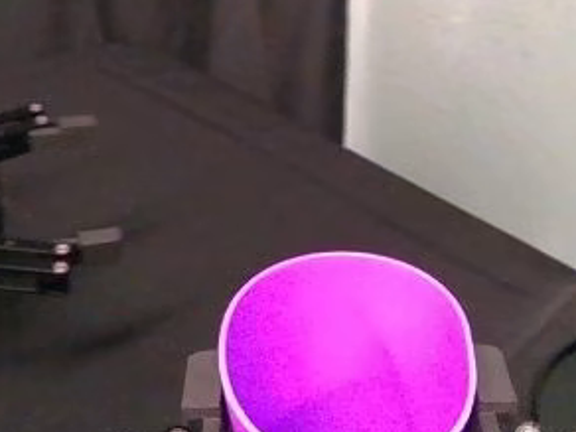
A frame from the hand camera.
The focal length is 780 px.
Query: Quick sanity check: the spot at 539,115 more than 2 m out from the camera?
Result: No
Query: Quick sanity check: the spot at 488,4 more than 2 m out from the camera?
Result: No
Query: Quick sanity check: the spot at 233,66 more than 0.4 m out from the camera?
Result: Yes
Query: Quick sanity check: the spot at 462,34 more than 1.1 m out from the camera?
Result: No
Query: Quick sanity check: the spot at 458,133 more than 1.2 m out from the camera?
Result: No
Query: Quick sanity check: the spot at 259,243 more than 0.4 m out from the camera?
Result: Yes
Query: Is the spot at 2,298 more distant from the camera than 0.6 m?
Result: No
